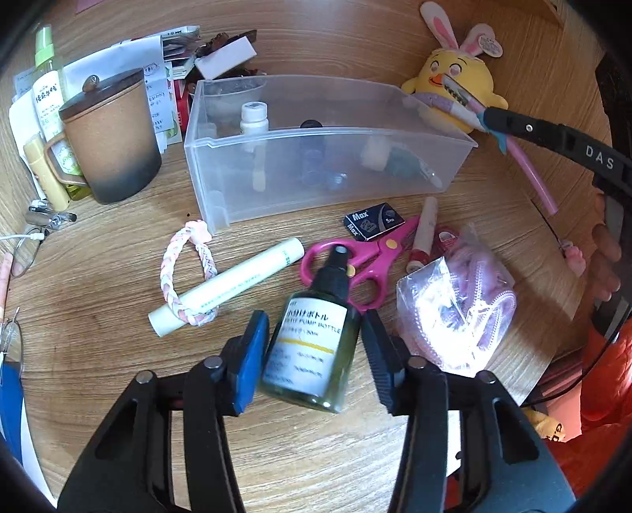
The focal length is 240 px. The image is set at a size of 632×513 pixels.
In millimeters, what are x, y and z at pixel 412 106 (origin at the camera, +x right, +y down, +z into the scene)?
(122, -190, 249)

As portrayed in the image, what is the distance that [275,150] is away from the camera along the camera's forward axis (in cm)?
13.4

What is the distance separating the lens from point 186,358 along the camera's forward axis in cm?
11.7

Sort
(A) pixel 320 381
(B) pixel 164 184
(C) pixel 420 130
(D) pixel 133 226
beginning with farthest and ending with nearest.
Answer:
1. (C) pixel 420 130
2. (B) pixel 164 184
3. (D) pixel 133 226
4. (A) pixel 320 381

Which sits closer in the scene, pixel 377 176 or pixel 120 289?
pixel 120 289

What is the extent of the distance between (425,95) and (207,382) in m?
0.439

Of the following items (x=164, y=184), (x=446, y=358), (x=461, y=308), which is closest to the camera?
(x=446, y=358)

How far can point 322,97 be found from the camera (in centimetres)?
25.4

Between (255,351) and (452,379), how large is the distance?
7.5 cm

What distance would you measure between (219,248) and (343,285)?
9.5 cm

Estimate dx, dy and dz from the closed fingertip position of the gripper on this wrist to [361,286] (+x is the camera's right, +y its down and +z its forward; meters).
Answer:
(0.031, -0.014, 0.031)

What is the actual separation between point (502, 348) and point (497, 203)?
21.6 centimetres

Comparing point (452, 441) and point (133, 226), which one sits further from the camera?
point (133, 226)

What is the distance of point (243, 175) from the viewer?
141mm

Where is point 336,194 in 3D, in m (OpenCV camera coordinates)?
(0.017, -0.049, 0.191)

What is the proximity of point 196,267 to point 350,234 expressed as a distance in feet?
0.387

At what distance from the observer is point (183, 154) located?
228 mm

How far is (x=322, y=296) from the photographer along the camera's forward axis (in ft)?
0.355

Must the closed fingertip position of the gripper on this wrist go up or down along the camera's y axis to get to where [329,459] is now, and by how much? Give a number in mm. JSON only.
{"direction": "down", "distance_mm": 74}

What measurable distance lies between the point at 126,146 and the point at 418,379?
24.9cm

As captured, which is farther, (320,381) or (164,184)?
(164,184)

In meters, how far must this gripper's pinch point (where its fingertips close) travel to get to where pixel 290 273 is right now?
0.042

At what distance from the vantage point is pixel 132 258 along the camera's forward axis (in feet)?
0.483

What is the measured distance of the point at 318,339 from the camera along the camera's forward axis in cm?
9.5

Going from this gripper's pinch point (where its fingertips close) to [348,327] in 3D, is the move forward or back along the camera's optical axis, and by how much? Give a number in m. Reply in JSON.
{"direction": "back", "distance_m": 0.028}

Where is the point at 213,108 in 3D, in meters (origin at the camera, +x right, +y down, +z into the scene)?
(-0.119, -0.169, 0.225)

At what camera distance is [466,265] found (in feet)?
0.482
